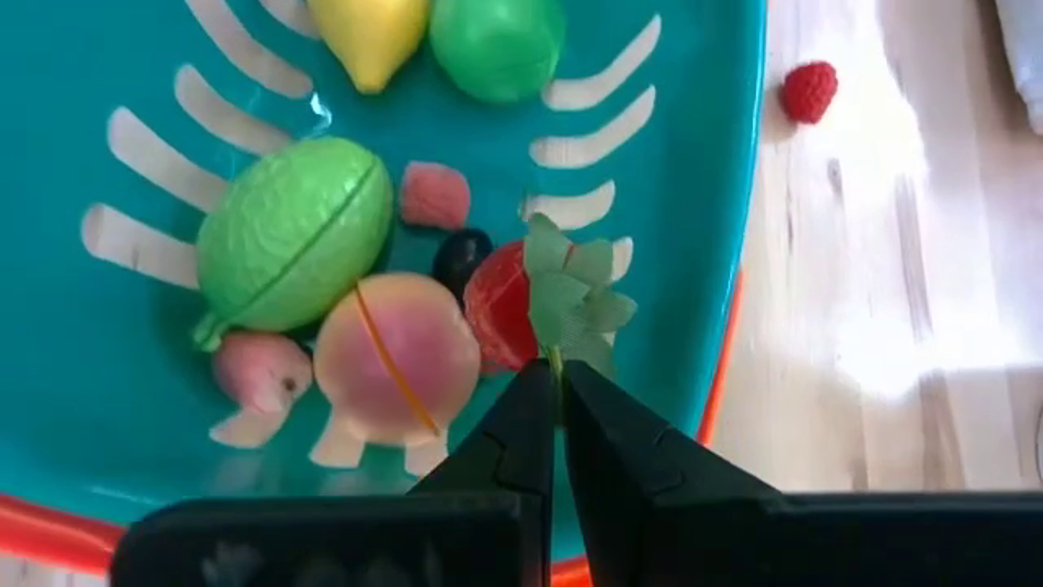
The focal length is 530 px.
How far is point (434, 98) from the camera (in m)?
0.214
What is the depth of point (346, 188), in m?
0.159
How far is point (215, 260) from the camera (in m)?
0.150
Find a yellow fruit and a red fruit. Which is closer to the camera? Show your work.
Yellow fruit: at (370, 30), depth ≈ 18.3 cm
Red fruit: at (809, 88), depth ≈ 24.3 cm
Depths: 18.3 < 24.3
Closer: yellow fruit
